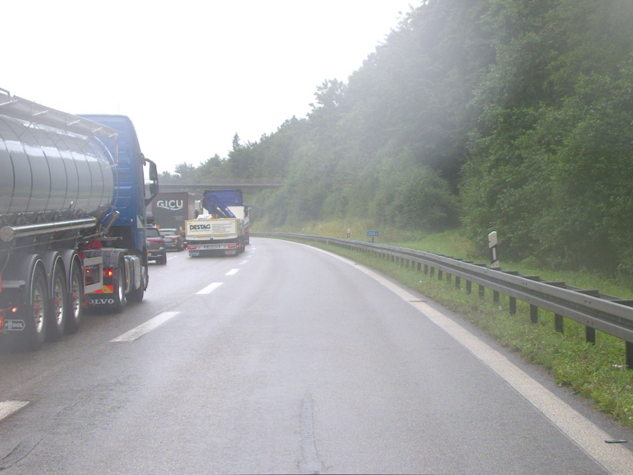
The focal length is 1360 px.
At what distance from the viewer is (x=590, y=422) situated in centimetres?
1014

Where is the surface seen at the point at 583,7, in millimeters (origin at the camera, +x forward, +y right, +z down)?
(49735, 9820, -8400)

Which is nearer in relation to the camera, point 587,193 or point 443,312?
point 443,312

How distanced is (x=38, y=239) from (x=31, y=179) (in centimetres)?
156

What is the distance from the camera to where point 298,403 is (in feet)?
36.9

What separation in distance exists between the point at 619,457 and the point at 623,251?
32262mm

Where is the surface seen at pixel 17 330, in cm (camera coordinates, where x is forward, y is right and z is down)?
(1509, -333, 103)

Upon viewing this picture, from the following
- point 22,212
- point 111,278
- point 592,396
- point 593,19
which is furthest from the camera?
point 593,19

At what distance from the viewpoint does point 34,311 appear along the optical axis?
48.3 feet

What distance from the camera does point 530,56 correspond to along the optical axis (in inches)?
1939

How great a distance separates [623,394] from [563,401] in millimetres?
588

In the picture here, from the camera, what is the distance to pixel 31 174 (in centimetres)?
1647

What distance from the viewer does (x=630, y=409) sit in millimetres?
10115

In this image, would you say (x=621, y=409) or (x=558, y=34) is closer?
(x=621, y=409)

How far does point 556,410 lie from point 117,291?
42.2 feet

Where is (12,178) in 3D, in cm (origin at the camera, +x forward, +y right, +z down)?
(1531, -343, -66)

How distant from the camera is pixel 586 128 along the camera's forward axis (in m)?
40.7

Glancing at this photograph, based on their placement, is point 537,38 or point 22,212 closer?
point 22,212

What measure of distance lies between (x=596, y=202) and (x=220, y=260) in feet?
98.8

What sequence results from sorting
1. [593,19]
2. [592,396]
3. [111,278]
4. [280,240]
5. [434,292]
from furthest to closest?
[280,240]
[593,19]
[434,292]
[111,278]
[592,396]

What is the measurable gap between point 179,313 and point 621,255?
68.6ft

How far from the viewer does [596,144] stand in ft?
118

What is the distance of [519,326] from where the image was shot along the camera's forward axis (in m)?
18.1
